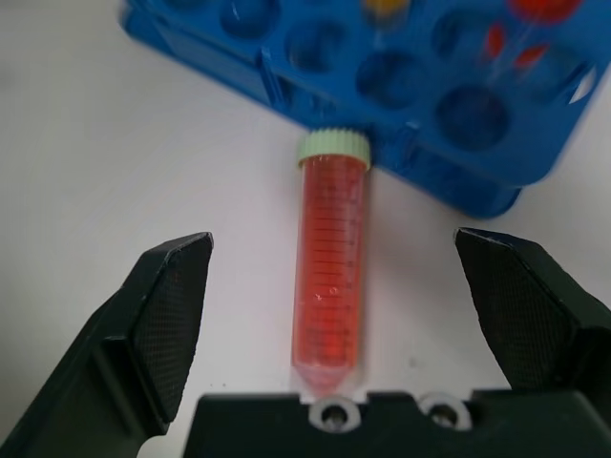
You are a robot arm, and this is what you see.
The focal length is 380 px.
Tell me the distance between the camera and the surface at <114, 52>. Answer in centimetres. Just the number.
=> 21.9
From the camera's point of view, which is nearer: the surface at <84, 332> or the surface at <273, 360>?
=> surface at <84, 332>
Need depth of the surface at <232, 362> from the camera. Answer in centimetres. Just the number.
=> 17.7
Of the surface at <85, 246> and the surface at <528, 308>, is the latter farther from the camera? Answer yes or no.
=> No
